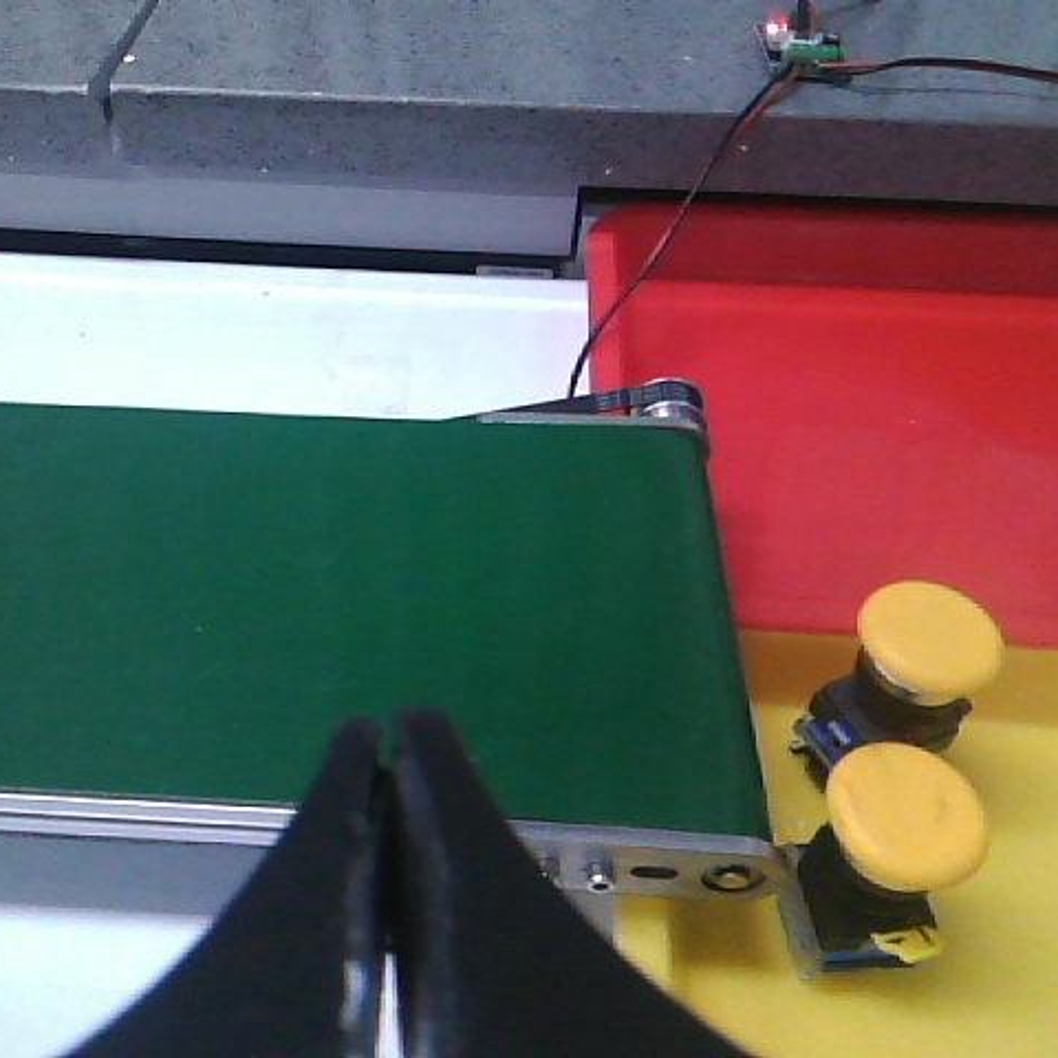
> For a grab at the centre of this view, which way would the grab be too far relative to the red tray located at [893, 362], left or right?
Left
> Sliding the camera sideways to centre the red tray located at [893, 362], which way should it move, right or left?
Right
> If the camera rolled a half turn around its lens axis, which side of the image would the yellow button located at [904, 814] be on, left or right?
Left
